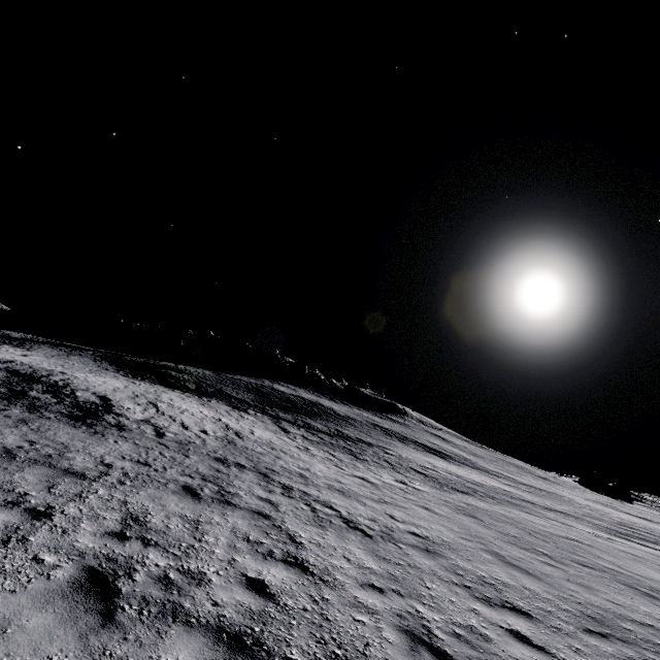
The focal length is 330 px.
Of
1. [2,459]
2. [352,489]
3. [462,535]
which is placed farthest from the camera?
[352,489]

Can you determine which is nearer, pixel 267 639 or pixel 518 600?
pixel 267 639

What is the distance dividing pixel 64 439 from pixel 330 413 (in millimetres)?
35774

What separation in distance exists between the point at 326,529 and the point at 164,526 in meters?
3.57

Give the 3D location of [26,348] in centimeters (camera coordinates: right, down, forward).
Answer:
(-2893, 172, 3144)

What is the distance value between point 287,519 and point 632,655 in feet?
21.0

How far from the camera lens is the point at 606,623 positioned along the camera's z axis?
637 centimetres

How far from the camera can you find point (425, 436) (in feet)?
176

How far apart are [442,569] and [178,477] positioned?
667 centimetres

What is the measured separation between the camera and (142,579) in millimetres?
4168

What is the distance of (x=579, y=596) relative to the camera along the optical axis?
24.4 ft

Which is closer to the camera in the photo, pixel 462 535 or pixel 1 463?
pixel 1 463

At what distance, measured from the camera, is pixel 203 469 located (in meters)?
10.1

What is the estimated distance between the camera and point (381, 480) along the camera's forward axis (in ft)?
55.3

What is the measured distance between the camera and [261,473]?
1148 cm

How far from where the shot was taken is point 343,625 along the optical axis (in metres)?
4.25

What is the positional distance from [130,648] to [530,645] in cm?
546

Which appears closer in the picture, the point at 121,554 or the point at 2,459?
the point at 121,554

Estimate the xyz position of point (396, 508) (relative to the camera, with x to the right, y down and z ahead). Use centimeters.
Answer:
(230, 619, 1141)

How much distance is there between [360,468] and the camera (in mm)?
18719

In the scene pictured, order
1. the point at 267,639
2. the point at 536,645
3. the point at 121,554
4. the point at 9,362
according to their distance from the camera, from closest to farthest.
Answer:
the point at 267,639
the point at 121,554
the point at 536,645
the point at 9,362

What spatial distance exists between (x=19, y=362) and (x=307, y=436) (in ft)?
65.6

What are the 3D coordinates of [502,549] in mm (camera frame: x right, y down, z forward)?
(5108, 6480, 9758)
